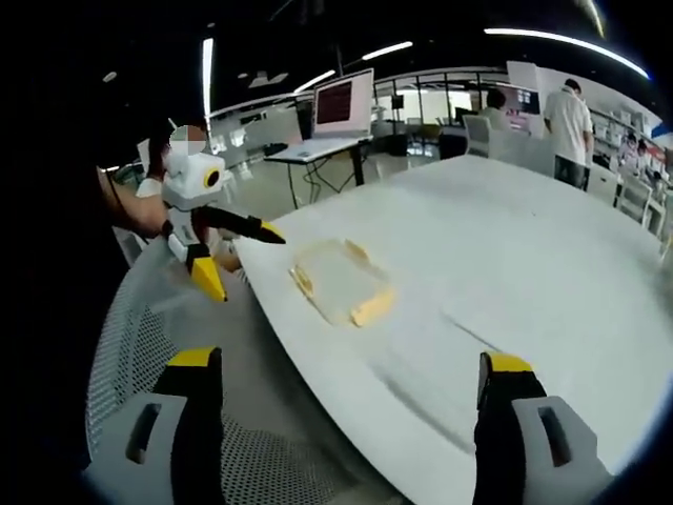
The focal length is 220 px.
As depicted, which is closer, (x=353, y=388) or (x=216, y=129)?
(x=353, y=388)

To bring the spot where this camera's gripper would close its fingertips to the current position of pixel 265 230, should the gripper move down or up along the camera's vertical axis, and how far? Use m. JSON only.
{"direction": "up", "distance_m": 0.091}

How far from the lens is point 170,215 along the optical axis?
198mm

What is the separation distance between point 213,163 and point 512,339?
16.38 inches

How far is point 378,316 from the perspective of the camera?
26.9 centimetres

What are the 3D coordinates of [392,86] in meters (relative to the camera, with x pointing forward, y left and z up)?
(4.366, -1.197, 4.270)

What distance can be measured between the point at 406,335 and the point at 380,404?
8.8 cm

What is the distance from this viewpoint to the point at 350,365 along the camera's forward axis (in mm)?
219

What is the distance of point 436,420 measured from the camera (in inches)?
5.94

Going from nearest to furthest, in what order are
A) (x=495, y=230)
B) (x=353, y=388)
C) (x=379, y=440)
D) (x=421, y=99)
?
(x=379, y=440) < (x=353, y=388) < (x=495, y=230) < (x=421, y=99)

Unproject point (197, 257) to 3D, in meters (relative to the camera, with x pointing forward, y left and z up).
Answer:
(0.190, 0.150, -0.002)

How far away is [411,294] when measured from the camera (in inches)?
11.41

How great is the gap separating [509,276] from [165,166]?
49.8cm

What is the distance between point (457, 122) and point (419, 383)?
5.081 meters

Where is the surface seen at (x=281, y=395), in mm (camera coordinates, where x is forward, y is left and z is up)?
(201, 70, -151)

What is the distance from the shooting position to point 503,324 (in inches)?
8.51

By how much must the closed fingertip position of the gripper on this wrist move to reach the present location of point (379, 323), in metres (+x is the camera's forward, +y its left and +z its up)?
(0.132, -0.030, -0.027)

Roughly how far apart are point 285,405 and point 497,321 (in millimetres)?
266

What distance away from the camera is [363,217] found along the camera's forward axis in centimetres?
50.0

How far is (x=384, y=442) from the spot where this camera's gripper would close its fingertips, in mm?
115

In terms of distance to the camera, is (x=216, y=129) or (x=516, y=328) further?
(x=216, y=129)

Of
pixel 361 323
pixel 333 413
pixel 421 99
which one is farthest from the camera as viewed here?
pixel 421 99

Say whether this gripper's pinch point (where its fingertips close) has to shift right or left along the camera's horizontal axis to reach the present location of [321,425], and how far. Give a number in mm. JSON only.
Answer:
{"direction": "left", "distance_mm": 35}

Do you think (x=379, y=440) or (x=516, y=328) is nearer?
(x=379, y=440)

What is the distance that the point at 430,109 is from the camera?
421.8 centimetres

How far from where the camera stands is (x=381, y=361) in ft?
0.713

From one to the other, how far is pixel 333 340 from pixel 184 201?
24.1 centimetres
